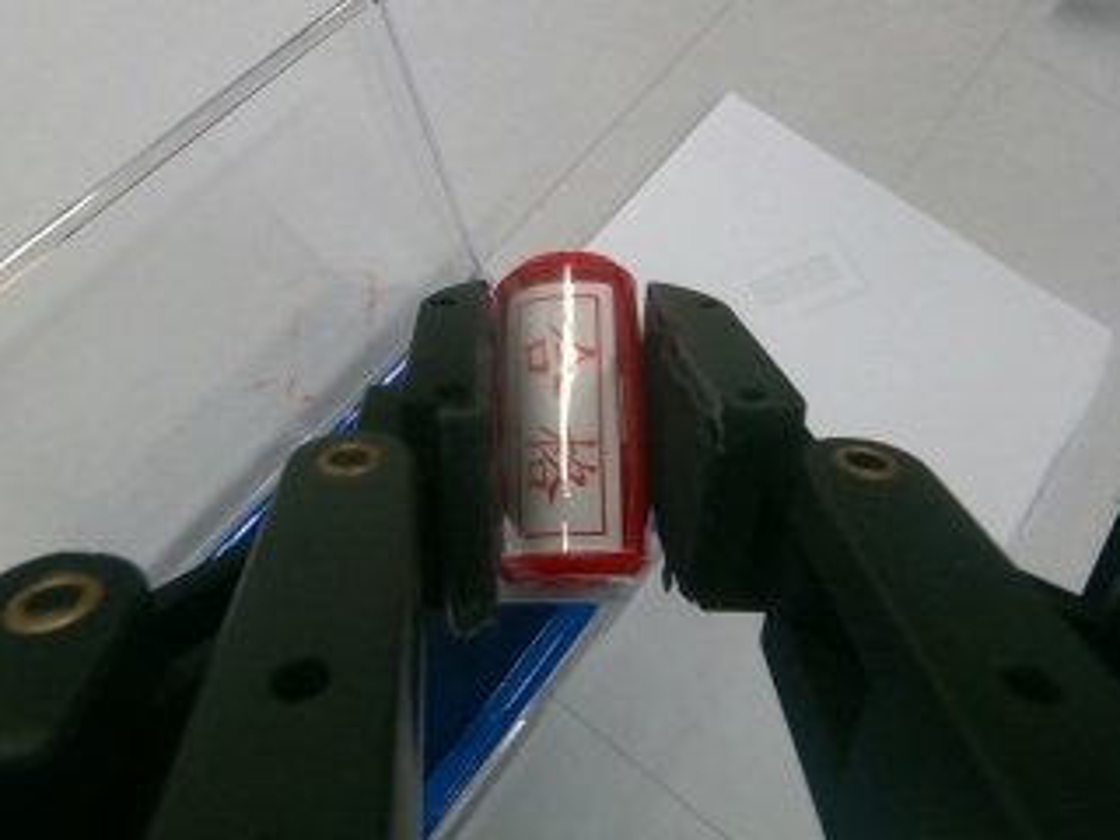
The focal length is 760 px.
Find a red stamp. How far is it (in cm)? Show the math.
Location: (572, 421)
Edge pixels: (566, 253), (575, 575)
Size in the image = sqrt((575 - 566)**2 + (575 - 253)**2) = 322 px
Physical size ~ 4.5 cm
Depth = focal length * physical size / size in the image = 760 * 4.5 / 322 = 10.6 cm
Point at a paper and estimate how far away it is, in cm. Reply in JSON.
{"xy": [855, 299], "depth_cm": 24.4}
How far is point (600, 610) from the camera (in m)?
0.202
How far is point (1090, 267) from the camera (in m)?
0.260
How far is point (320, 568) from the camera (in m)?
0.064
